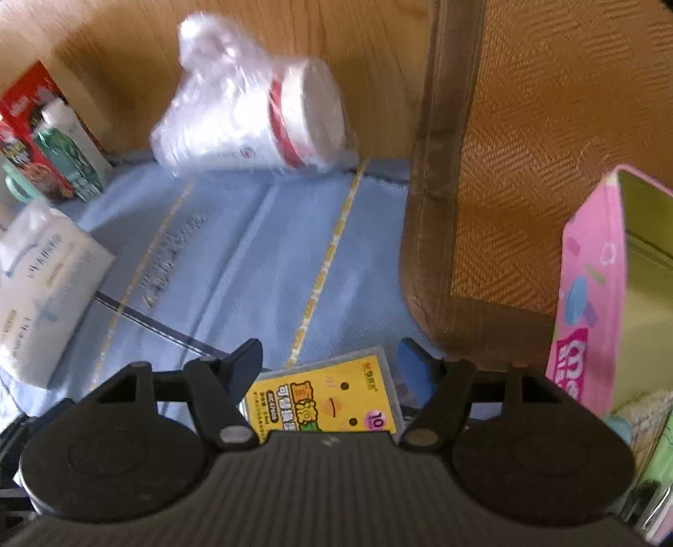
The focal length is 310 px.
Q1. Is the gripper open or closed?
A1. It is open

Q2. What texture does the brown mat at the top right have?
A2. woven

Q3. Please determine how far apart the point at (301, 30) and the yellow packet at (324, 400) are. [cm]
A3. 26.9 centimeters

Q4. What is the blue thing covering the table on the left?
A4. cloth

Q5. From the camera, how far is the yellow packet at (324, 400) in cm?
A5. 13.8 centimeters

